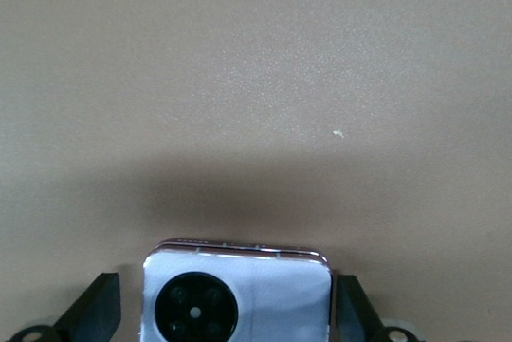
Report fingertip-to-lilac-white phone at (x=227, y=305) range. I need it in centimeters. Number only. -> 2.5
